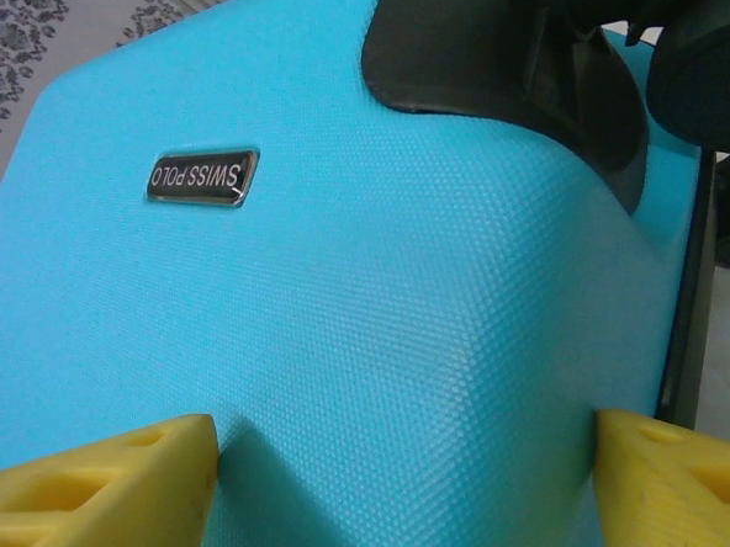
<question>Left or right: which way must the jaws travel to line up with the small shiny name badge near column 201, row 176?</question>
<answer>left</answer>
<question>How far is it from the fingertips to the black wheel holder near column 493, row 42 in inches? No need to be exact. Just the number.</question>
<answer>3</answer>
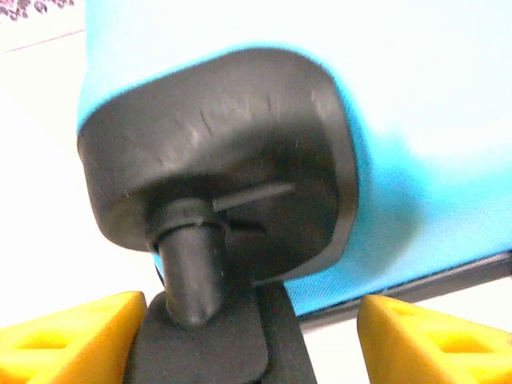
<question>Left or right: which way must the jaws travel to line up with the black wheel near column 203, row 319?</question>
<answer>left</answer>
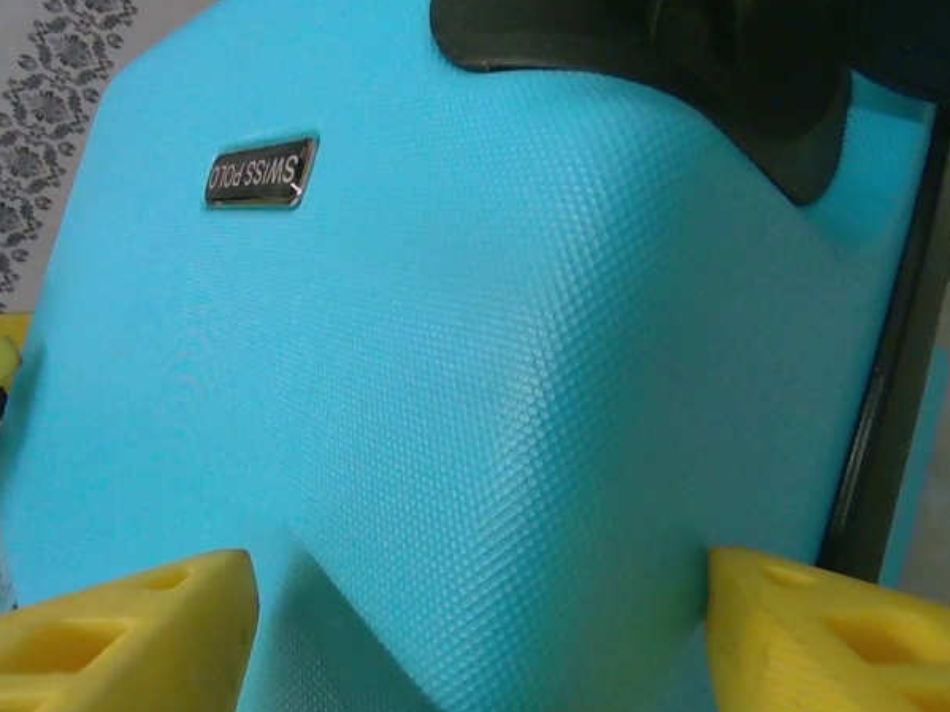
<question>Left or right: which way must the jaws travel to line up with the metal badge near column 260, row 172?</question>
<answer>left</answer>
